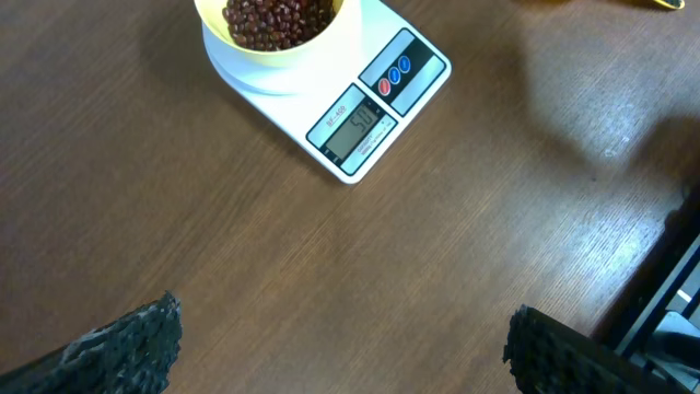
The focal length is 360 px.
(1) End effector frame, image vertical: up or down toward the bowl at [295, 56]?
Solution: up
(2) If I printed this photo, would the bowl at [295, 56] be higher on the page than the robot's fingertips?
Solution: yes
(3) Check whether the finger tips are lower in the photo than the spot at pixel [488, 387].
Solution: no
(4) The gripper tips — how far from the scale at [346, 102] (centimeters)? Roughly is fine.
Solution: 25
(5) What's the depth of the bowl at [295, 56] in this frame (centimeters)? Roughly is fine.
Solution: 28
